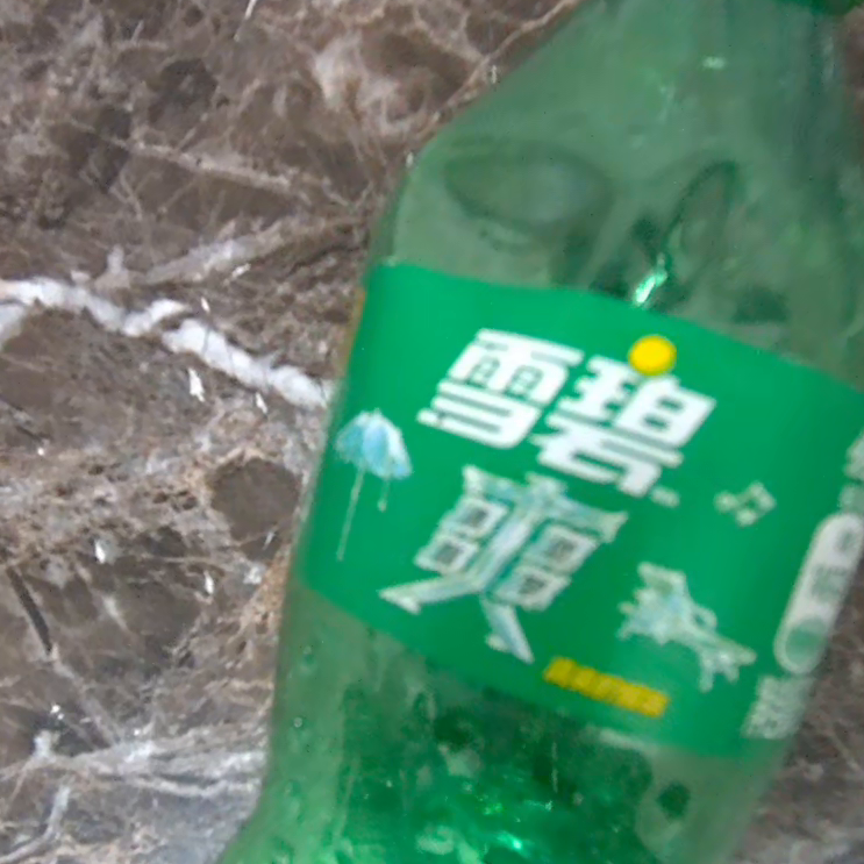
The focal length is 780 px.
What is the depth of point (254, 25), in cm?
13.0
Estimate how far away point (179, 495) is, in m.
0.138
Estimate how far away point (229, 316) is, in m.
0.134
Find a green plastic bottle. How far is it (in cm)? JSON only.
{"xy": [612, 458], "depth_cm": 6.4}
